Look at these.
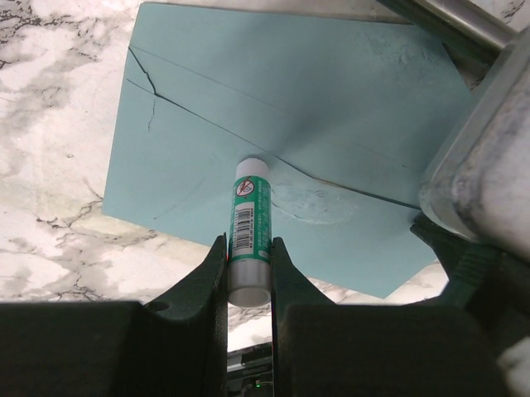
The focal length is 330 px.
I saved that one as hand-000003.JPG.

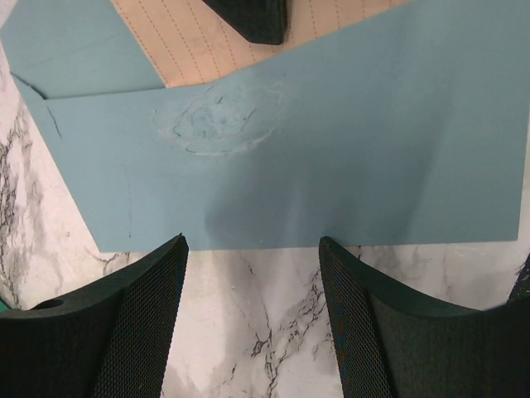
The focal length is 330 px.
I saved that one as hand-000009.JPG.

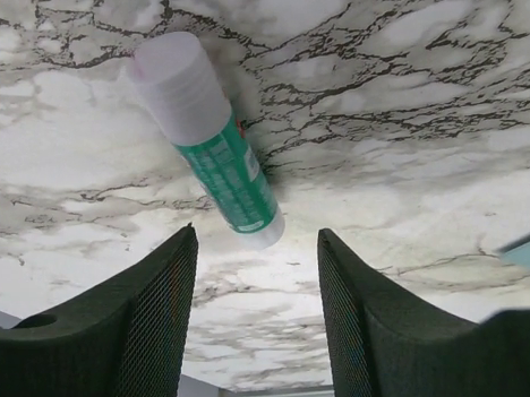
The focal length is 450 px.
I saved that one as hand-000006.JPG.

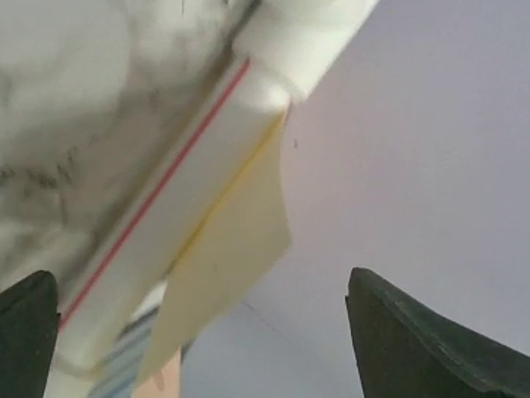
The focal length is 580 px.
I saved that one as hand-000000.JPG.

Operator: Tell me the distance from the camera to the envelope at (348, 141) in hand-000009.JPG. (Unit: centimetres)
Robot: 13.5 centimetres or so.
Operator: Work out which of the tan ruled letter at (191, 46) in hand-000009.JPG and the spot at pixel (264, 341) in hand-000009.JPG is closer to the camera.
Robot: Going with the tan ruled letter at (191, 46) in hand-000009.JPG.
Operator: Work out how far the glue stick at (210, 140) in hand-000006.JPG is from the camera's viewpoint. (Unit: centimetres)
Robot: The camera is 11.7 centimetres from the glue stick at (210, 140) in hand-000006.JPG.
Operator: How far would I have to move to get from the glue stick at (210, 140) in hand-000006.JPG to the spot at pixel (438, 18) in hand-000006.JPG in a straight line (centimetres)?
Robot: Estimated: 6.4 centimetres.
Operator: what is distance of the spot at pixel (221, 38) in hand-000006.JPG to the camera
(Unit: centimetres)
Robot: Depth: 11.2 centimetres.
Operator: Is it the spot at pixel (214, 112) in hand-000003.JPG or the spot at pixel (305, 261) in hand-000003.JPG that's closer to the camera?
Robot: I'd say the spot at pixel (214, 112) in hand-000003.JPG.
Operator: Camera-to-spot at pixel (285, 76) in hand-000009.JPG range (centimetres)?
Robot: Depth: 13.6 centimetres.
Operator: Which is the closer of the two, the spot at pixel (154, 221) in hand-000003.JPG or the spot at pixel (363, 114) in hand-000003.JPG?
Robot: The spot at pixel (363, 114) in hand-000003.JPG is in front.
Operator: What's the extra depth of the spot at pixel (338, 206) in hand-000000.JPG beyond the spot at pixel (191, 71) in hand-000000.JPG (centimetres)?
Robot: Close to 14.0 centimetres.
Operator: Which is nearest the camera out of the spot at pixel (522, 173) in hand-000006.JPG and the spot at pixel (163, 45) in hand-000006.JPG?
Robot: The spot at pixel (163, 45) in hand-000006.JPG is closest.
